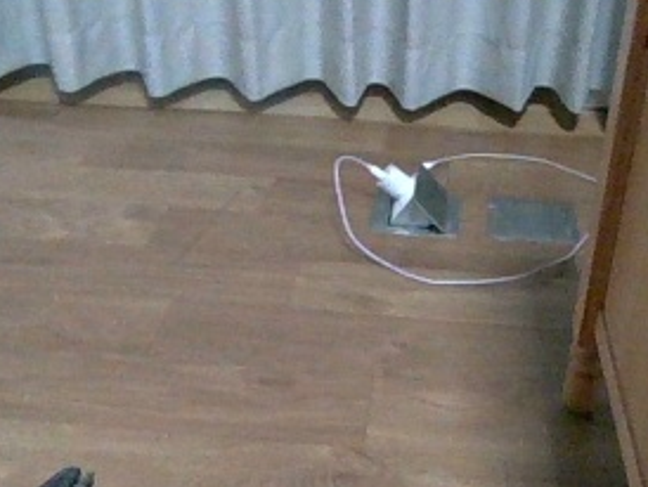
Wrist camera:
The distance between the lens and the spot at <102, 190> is 4.7 feet.
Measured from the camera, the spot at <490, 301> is 3.8 feet away.
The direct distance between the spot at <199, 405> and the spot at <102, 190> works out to 1.8 feet.
